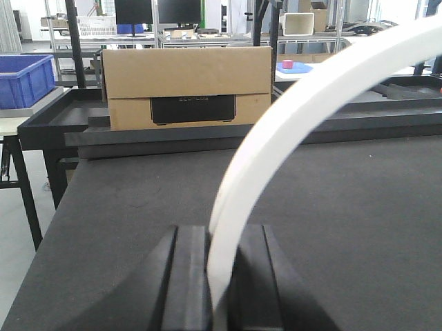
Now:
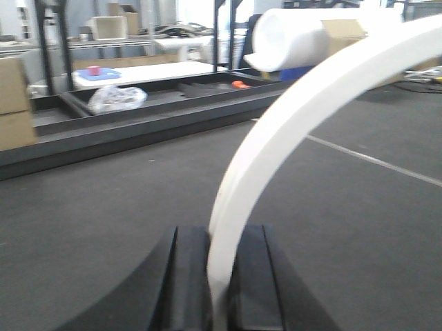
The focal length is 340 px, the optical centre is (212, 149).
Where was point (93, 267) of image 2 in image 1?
hidden
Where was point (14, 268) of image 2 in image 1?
[97, 247]
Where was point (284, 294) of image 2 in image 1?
on the gripper
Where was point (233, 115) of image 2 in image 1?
hidden
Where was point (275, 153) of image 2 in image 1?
moved
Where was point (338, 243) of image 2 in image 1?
[422, 252]
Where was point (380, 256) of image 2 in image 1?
out of view
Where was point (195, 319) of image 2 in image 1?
on the gripper
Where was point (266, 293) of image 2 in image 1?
on the gripper
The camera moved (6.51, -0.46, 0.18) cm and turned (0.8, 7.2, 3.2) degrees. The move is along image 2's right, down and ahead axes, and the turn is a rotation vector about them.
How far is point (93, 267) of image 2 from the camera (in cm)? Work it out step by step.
Match in image 1: hidden, so can't triangulate
Depth by eye ~ 57.4 cm
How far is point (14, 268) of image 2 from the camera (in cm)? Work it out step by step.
Match in image 1: (97, 247)
Lens distortion: small
Corrected for the turn = (97, 247) rotated by (-0.8, -7.2, -3.2) degrees = (53, 265)
Disparity in x = 53 - 14 = 39 px
Pixels from centre = 53 - 212 = -159 px
Depth = (focal length * move right - pixels from centre * move ahead) / disparity = (340 * 6.51 - (-159) * 0.18) / 39 = (2213.4 - (-28.62)) / 39 = 2242.02 / 39 = 57.5 cm
